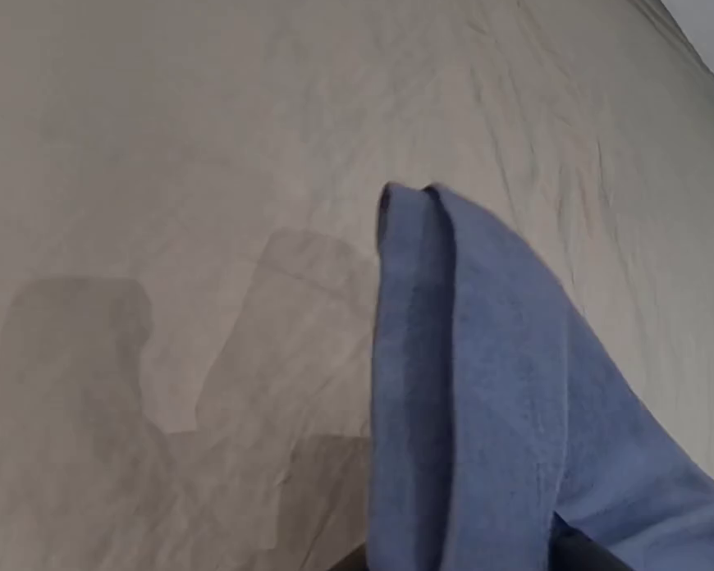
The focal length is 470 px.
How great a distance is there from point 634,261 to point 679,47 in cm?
88.6

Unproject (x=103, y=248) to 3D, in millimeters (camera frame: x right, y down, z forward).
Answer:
(-83, -12, 141)

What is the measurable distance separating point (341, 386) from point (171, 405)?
0.058 m

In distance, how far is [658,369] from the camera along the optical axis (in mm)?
255

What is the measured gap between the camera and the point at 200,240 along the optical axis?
0.517ft

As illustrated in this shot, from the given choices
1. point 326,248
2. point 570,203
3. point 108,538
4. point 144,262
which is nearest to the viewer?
point 108,538

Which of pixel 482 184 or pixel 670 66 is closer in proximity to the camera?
pixel 482 184

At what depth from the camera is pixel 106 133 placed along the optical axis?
0.154 meters

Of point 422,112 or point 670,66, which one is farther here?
point 670,66

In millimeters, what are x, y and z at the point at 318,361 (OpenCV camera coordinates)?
(-14, 26, 161)

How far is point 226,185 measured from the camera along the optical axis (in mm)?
170

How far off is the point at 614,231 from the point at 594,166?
0.058m

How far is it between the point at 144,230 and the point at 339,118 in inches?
4.03

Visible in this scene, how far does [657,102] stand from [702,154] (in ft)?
0.388

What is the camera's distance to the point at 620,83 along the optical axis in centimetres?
43.1

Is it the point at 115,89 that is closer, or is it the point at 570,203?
the point at 115,89

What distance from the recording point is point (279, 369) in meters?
0.154

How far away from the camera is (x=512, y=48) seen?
320mm

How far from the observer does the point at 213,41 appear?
0.191 meters

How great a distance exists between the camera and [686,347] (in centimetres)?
28.6

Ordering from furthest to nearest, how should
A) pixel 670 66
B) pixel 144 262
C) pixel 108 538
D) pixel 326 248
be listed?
pixel 670 66 > pixel 326 248 > pixel 144 262 > pixel 108 538

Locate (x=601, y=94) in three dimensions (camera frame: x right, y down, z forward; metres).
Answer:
(0.225, -0.190, 0.382)

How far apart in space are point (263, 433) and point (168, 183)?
91mm
